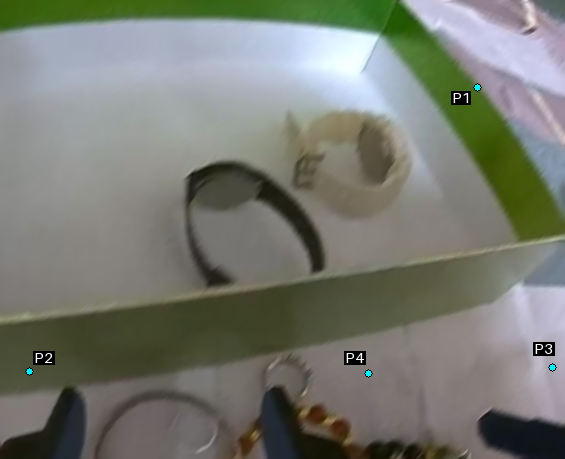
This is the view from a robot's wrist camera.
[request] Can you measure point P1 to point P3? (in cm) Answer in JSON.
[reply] {"value_cm": 17.4}
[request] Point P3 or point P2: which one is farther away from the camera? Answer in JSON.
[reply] {"value": "point P3"}
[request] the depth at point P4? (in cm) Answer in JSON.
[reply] {"value_cm": 21.0}
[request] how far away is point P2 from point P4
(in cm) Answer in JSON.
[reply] {"value_cm": 14.8}
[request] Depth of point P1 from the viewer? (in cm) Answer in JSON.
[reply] {"value_cm": 25.7}
